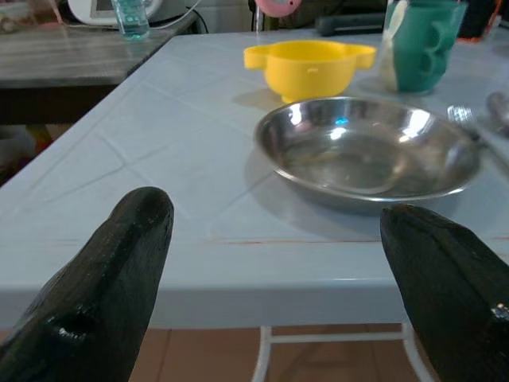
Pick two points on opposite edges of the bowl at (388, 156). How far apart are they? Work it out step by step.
Real span ≈ 15.0 cm
Opposite edges: (257, 143), (479, 166)
Span in the image = sqrt((479 - 257)^2 + (166 - 143)^2) = 223 px
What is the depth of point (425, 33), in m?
0.337
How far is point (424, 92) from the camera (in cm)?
38.9
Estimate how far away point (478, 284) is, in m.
0.062
